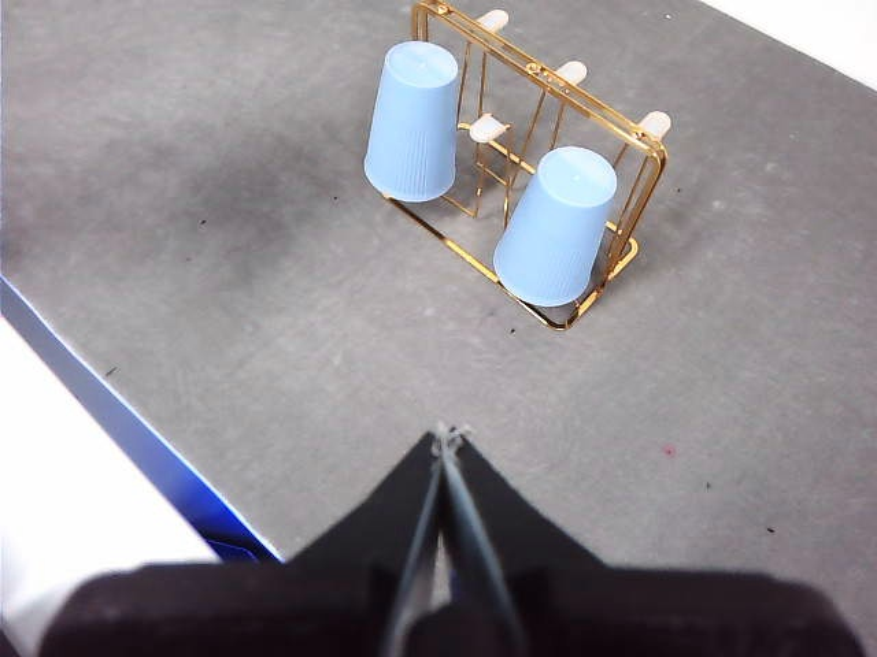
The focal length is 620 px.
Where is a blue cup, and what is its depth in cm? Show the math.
Position in the image: (413, 140)
Edge pixels: (408, 200), (415, 41)
Size in pixels = sqrt((415 - 408)^2 + (200 - 41)^2) = 159 px
Real size ≈ 12.1 cm
Distance from the camera = focal length * real size / size in pixels = 620 * 12.1 / 159 = 47.2 cm
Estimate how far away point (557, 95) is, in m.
0.430
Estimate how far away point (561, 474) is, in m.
0.478
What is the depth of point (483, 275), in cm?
55.7
